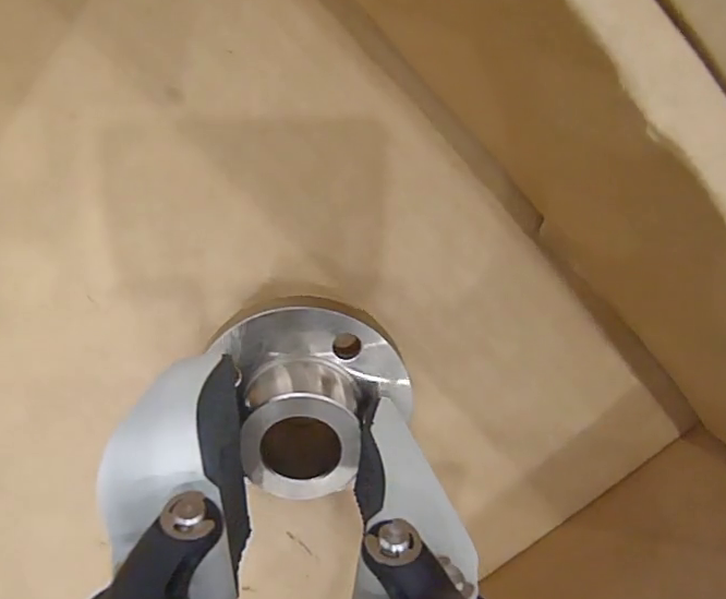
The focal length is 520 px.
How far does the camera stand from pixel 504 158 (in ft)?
0.39

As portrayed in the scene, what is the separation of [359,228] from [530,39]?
0.06 m

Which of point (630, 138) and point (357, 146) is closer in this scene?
point (630, 138)

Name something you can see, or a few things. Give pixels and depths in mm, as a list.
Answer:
- flanged metal hub (290, 335): 124 mm

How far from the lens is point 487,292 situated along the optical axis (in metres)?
0.13

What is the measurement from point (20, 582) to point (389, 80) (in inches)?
7.21

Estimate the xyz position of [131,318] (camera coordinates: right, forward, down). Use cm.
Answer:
(-6.0, 13.1, 0.4)

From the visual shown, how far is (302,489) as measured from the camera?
12.2cm

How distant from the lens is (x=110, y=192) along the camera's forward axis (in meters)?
0.13

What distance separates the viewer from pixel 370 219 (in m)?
0.13

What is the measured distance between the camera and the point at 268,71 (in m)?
0.12

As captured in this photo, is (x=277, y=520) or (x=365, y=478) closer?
(x=365, y=478)

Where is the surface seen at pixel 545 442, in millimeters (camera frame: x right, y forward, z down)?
(49, 143, 38)

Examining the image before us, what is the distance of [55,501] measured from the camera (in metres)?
0.14

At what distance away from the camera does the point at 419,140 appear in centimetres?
12.6

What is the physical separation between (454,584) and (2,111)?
140mm

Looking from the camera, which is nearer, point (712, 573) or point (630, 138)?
point (630, 138)

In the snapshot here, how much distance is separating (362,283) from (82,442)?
9.1cm
